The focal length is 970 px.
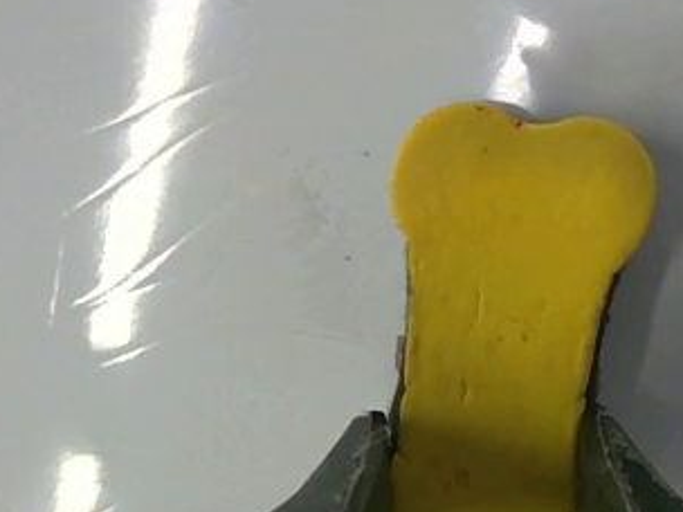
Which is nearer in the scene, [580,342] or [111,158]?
[580,342]

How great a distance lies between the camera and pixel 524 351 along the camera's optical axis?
5.39 inches

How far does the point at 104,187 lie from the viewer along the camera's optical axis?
6.76 inches

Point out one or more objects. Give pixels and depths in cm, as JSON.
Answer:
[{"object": "eraser", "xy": [515, 302], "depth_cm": 13.6}]

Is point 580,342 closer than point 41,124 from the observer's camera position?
Yes

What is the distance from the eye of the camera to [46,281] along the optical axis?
178 mm

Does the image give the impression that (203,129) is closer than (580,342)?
No

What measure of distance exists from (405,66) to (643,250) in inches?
1.84

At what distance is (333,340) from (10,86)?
0.068 metres

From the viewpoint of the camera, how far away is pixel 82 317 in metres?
0.178

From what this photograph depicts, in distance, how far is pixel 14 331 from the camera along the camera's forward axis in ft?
0.596

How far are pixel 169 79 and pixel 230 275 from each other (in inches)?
1.29

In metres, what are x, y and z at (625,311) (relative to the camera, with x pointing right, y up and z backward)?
(0.045, -0.009, -0.150)

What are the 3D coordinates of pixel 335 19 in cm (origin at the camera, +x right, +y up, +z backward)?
(0.0, 3.6, -15.5)

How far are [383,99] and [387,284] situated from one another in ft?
0.097

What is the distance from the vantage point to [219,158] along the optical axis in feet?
0.541

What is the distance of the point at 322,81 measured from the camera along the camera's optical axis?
158mm

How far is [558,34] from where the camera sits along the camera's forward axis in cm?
14.5
